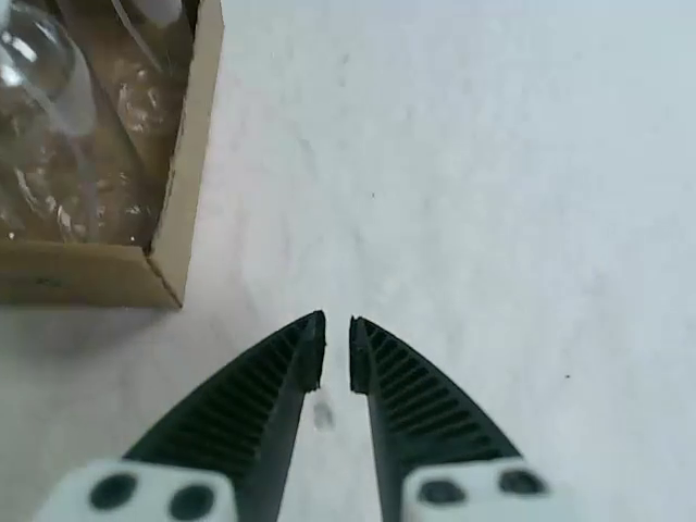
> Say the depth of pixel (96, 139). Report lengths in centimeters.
I'd estimate 22.7 cm.
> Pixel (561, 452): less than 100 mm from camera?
no
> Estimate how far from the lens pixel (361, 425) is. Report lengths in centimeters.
Close to 21.0 cm.
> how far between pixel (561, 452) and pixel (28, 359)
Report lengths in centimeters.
They're about 22.9 cm apart.
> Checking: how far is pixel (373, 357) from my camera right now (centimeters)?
I'd say 11.9 cm.
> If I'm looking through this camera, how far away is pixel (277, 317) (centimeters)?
Maybe 21.9 cm.
